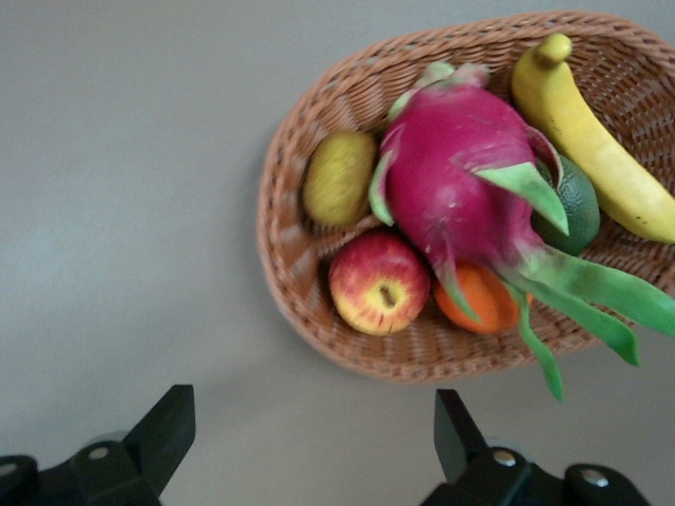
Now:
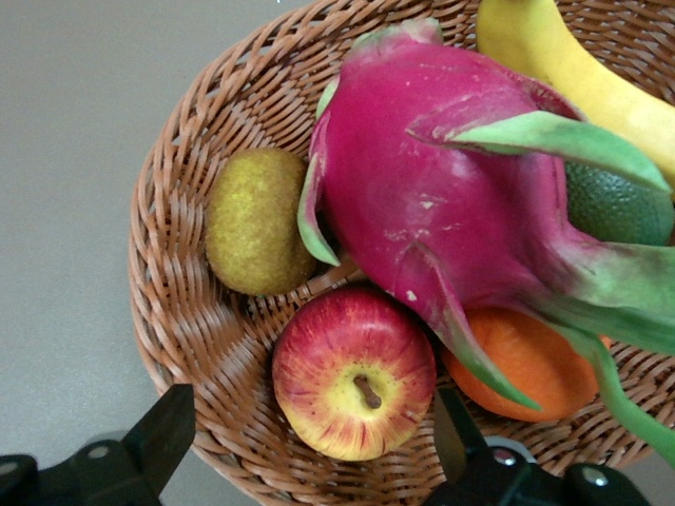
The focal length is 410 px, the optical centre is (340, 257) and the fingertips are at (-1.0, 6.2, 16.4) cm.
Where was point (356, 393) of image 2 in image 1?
[380, 297]
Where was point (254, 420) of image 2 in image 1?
[313, 296]
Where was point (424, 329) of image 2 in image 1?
[429, 268]
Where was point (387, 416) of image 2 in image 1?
[396, 314]
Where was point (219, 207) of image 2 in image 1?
[320, 169]
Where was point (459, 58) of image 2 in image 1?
[493, 111]
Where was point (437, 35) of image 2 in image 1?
[485, 79]
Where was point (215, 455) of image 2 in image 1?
[294, 311]
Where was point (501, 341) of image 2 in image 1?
[471, 283]
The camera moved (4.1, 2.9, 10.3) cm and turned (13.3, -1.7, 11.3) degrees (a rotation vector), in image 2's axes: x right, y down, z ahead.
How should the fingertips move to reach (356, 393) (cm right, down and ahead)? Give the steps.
Same point in image 1: (380, 297)
Lens distortion: small
Corrected for the turn = (380, 297) rotated by (-13.3, 1.7, -11.3) degrees = (412, 386)
Shift in x = 412 - 356 = 56 px
Pixels from centre = 412 - 340 = 72 px
Depth = (focal length * move right - pixels from centre * move ahead) / shift = (410 * 4.1 - 72 * 10.3) / 56 = (1681 - 741.6) / 56 = 939.4 / 56 = 16.8 cm
Right of the camera = (x - centre x) * depth / focal length = (356 - 340) * 16.8 / 410 = 0.7 cm
Down from the camera = (y - centre y) * depth / focal length = (393 - 257) * 16.8 / 410 = 5.6 cm
From the fingertips = (right, down, depth) - fingertips = (0.7, 5.6, 16.8) - (-1.0, 6.2, 16.4) = (1.7, -0.6, 0.4) cm
Between the fingers? yes
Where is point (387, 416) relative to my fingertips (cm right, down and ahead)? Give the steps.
Same point in image 1: (396, 314)
Lens distortion: small
Corrected for the turn = (396, 314) rotated by (-13.3, 1.7, -11.3) degrees = (433, 402)
Shift in x = 433 - 387 = 46 px
Pixels from centre = 433 - 340 = 93 px
Depth = (focal length * move right - pixels from centre * move ahead) / shift = (410 * 4.1 - 93 * 10.3) / 46 = (1681 - 957.9) / 46 = 723.1 / 46 = 15.7 cm
Right of the camera = (x - centre x) * depth / focal length = (387 - 340) * 15.7 / 410 = 1.8 cm
Down from the camera = (y - centre y) * depth / focal length = (416 - 257) * 15.7 / 410 = 6.1 cm
From the fingertips = (right, down, depth) - fingertips = (1.8, 6.1, 15.7) - (-1.0, 6.2, 16.4) = (2.8, -0.1, -0.7) cm
Between the fingers? maybe
